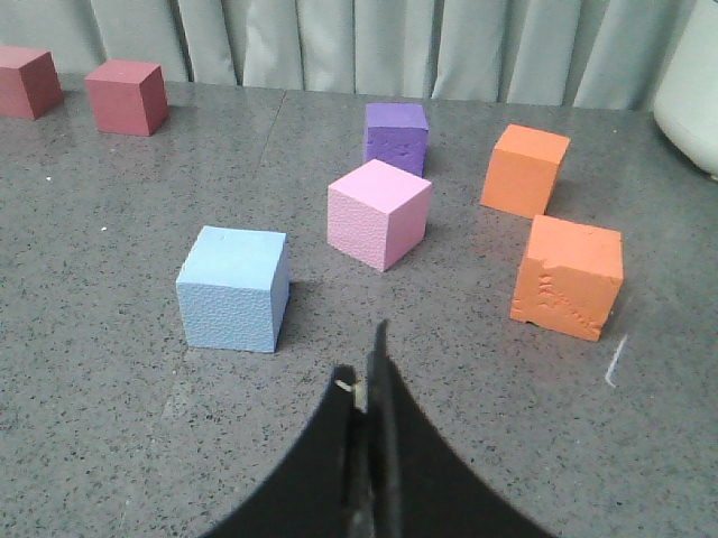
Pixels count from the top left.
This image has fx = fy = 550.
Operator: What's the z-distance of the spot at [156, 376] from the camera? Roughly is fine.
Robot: 36 centimeters
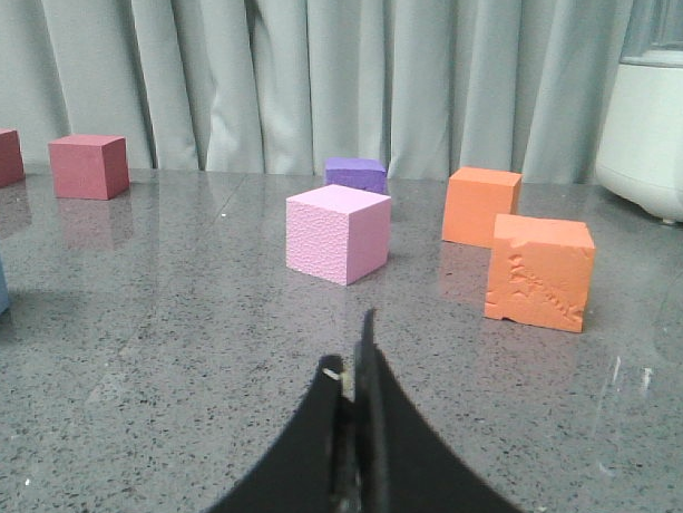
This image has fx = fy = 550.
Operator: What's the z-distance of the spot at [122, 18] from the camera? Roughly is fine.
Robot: 69 centimeters
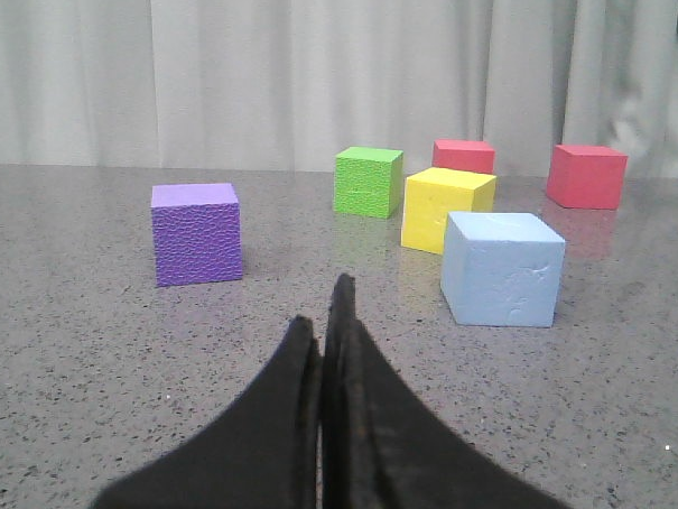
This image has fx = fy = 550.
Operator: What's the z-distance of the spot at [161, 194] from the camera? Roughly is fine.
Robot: 40 centimeters
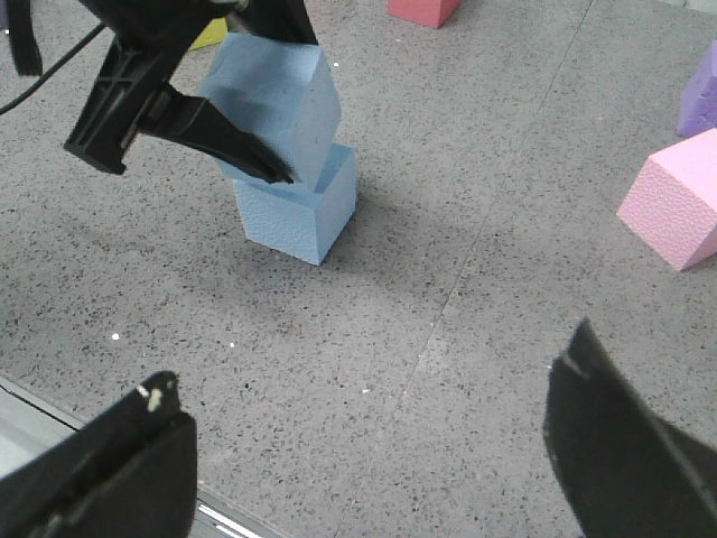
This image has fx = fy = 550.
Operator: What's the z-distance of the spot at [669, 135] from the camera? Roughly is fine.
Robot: 47 centimeters
